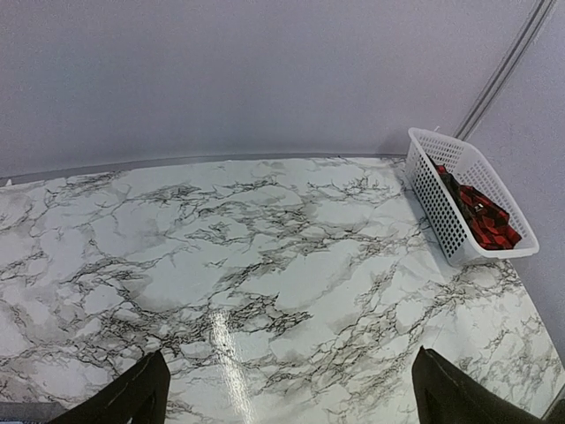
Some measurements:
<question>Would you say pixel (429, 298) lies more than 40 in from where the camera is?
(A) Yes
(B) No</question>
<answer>B</answer>
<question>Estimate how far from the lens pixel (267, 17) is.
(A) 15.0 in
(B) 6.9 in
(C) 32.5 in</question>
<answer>A</answer>
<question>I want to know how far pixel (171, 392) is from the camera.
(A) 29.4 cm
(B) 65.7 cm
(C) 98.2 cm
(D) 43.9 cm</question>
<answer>A</answer>
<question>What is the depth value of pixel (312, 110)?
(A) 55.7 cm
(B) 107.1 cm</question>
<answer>A</answer>
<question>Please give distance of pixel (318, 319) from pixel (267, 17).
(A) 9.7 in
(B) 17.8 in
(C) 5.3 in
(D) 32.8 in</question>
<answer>B</answer>
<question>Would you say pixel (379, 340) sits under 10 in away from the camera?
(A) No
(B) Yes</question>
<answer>A</answer>
